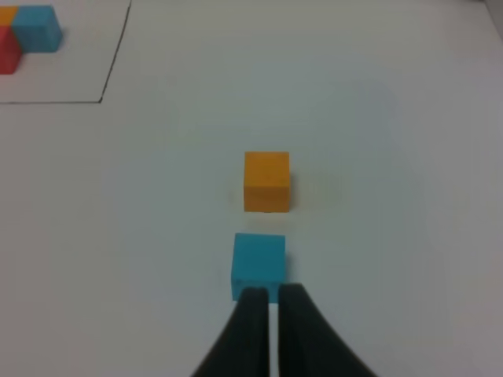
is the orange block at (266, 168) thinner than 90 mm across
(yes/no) Yes
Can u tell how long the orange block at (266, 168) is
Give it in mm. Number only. 55
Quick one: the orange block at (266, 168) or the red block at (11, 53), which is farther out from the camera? red block
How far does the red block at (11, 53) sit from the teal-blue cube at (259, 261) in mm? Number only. 400
